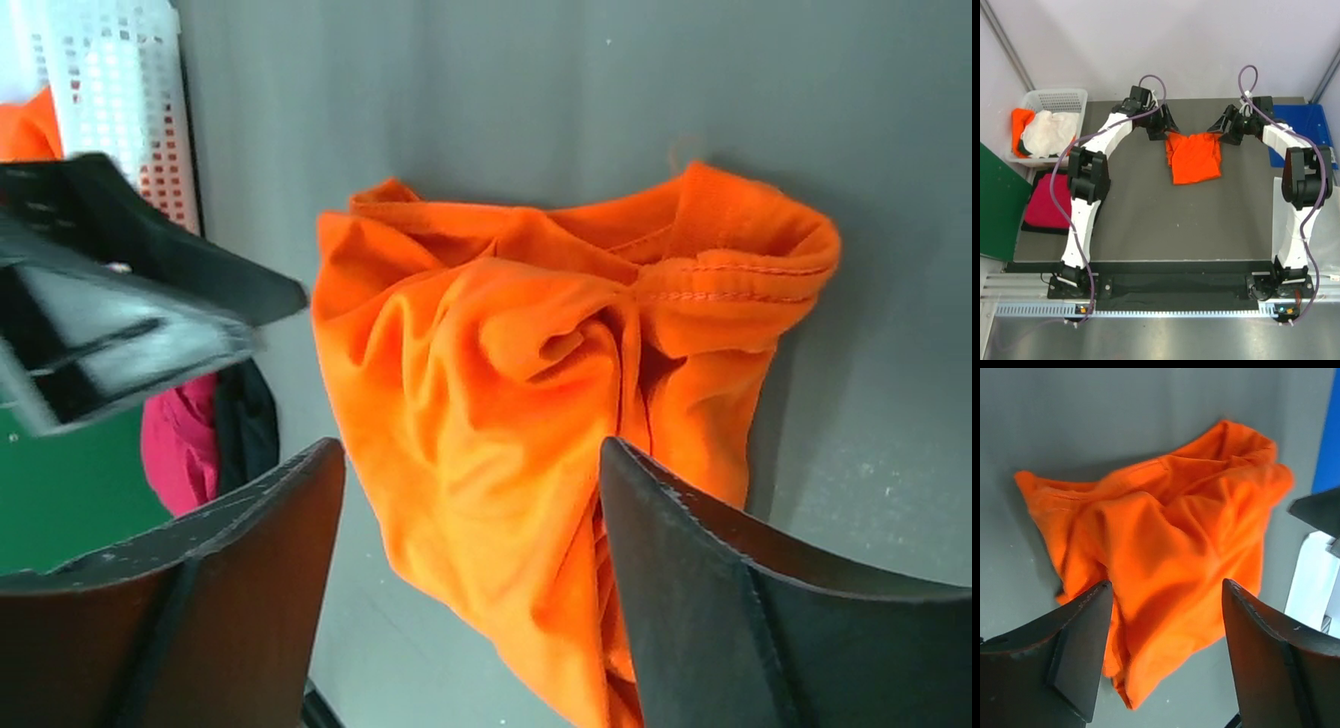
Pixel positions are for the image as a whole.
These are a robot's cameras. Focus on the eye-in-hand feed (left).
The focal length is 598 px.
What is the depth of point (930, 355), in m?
0.148
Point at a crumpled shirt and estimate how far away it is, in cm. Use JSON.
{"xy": [562, 379], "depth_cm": 16.7}
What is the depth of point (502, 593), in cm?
20.7
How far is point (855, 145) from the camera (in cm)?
15.1
